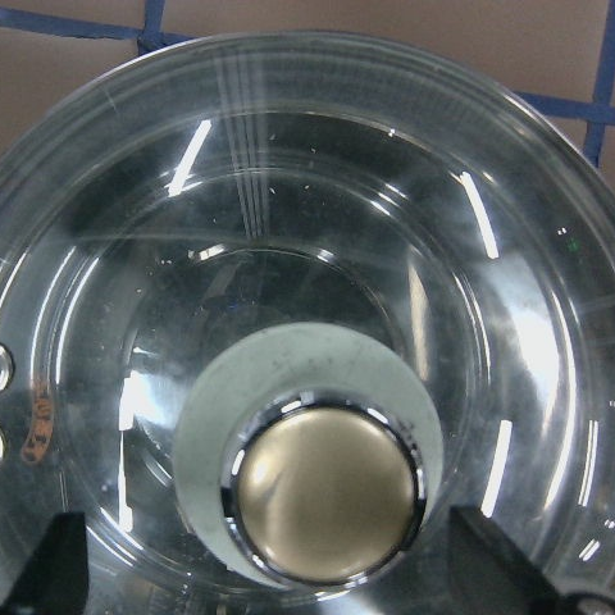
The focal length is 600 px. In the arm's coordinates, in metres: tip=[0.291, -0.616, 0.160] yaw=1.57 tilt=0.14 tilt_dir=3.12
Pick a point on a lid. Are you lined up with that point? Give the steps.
Lid: pixel (346, 192)
Going straight down, the gripper lands at: (262, 522)
Gap right in the picture ≈ 0.043 m
Gap up in the picture ≈ 0.106 m
Picture right, in the arm's axes = (cos(yaw), sin(yaw)) = (cos(1.57), sin(1.57)) = (0.001, 1.000)
Picture up, in the arm's axes = (-sin(yaw), cos(yaw)) = (-1.000, 0.001)
Move = gap right · picture right + gap up · picture up = 0.043 · (0.001, 1.000) + 0.106 · (-1.000, 0.001) = (-0.106, 0.043) m
Goal = tip + move = (0.291, -0.616) + (-0.106, 0.043) = (0.185, -0.573) m
Length of the move = √((-0.106)² + 0.043²) = 0.114 m
Lined up (within 0.02 m)? 0.114 ≥ 0.02, so no
